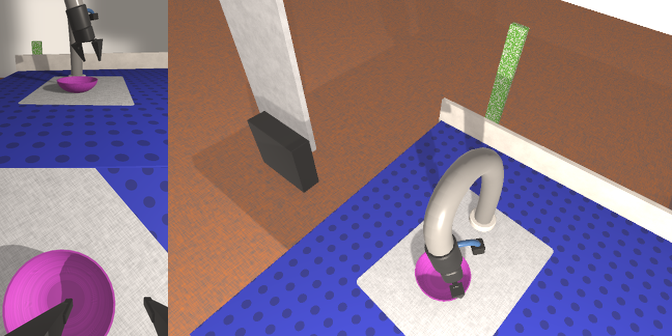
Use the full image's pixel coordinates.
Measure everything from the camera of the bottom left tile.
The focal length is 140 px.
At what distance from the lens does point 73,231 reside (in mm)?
277

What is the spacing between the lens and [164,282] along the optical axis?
248 millimetres

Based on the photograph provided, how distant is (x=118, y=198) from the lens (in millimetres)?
280

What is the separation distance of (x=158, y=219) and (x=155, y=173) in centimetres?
10.3

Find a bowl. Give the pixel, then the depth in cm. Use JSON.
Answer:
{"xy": [57, 285], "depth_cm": 26.0}

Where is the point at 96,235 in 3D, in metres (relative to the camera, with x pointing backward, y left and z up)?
(-0.272, -0.025, 0.032)

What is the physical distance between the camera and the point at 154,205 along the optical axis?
27.3 cm

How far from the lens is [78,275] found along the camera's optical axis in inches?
10.14

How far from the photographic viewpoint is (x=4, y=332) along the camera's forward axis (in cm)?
26.0

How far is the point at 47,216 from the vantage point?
28.6 cm

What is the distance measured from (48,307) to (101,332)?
0.10m

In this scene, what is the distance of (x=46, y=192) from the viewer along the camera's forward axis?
293 mm

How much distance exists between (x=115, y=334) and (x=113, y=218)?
21.2 cm

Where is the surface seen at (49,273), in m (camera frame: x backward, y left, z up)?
(-0.259, 0.058, -0.038)
